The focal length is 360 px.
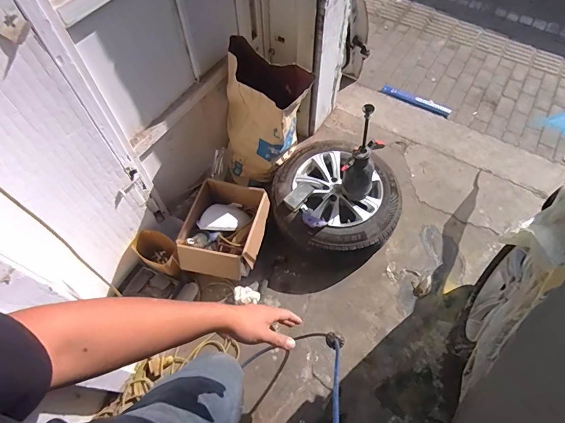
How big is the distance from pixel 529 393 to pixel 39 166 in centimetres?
129.8

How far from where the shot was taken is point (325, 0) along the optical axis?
141.9 cm

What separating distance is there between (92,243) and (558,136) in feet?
8.235

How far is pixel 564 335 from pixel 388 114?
5.514ft

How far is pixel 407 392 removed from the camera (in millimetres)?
1445

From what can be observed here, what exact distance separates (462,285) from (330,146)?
880mm

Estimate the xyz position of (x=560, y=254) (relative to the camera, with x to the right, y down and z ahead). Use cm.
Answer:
(71.0, 11.1, 91.0)

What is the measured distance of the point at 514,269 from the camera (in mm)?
1340

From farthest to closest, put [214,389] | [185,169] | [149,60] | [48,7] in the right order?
[185,169] > [149,60] > [48,7] > [214,389]

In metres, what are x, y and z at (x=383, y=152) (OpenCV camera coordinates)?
(0.558, -0.326, 1.984)

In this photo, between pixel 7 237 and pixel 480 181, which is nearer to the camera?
pixel 7 237

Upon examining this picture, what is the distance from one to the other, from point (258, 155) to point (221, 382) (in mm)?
1046

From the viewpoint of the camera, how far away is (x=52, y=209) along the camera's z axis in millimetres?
1112

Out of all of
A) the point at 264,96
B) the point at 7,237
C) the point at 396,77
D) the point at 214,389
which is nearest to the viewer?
the point at 214,389

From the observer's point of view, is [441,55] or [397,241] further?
[441,55]

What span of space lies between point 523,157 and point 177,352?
81.37 inches

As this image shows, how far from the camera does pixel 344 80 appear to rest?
243.1 cm

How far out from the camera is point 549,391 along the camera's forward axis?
0.675 m

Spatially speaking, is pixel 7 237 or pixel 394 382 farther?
pixel 394 382

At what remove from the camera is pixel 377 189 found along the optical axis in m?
1.653

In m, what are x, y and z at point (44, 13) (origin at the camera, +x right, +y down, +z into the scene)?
(-0.535, -0.446, 0.820)

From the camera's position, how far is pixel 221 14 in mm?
1391

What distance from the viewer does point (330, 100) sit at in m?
2.017
